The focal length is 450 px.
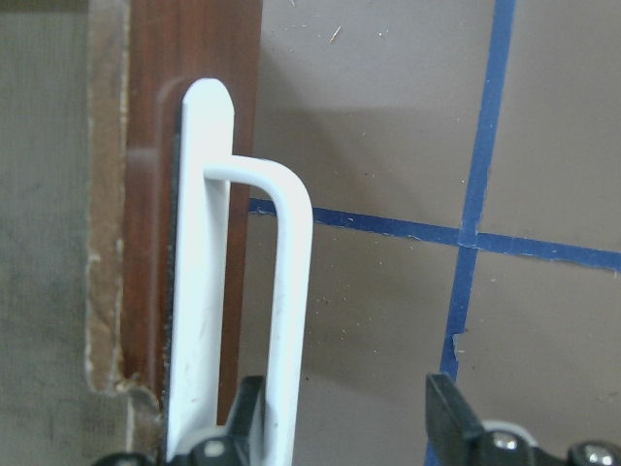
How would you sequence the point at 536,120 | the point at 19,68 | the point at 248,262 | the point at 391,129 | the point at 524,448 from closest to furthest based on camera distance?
the point at 524,448 → the point at 19,68 → the point at 536,120 → the point at 391,129 → the point at 248,262

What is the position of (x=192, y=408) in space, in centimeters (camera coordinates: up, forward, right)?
(-5.3, 13.7, -3.6)

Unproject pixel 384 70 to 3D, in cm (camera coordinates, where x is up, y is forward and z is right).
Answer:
(9.4, 25.8, 4.2)

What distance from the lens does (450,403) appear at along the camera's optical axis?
0.132m

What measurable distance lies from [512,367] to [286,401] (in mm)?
165

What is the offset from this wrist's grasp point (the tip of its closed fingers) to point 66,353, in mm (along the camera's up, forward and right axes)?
(11, 15, -108)

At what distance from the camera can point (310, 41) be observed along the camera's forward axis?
273 mm

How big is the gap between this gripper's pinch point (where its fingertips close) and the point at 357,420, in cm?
13.7

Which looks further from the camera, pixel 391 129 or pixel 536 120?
pixel 391 129

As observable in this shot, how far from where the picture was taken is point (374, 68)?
26.1 centimetres

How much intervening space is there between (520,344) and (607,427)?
0.191 feet

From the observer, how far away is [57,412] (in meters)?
0.179

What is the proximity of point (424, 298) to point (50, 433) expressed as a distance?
0.193 metres

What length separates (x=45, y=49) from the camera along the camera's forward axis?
16.1 centimetres

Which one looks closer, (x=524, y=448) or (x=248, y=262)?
(x=524, y=448)

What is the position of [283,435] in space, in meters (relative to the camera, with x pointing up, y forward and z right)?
(-0.059, 0.133, -0.008)

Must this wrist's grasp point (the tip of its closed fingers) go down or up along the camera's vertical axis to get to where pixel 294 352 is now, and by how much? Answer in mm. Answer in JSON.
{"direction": "up", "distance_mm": 24}

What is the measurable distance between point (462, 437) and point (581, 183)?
0.164 metres

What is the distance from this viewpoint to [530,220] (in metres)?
0.237

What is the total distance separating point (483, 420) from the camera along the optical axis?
0.834 ft

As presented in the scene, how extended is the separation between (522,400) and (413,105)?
17.3 centimetres

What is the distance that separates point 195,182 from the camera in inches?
5.01

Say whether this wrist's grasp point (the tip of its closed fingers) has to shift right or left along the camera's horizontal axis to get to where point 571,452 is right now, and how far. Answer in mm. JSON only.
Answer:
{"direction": "right", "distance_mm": 49}

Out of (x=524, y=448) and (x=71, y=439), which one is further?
(x=71, y=439)

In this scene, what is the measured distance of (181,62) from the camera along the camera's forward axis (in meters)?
0.122

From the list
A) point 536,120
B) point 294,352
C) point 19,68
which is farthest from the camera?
point 536,120

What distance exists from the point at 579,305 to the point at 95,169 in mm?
232
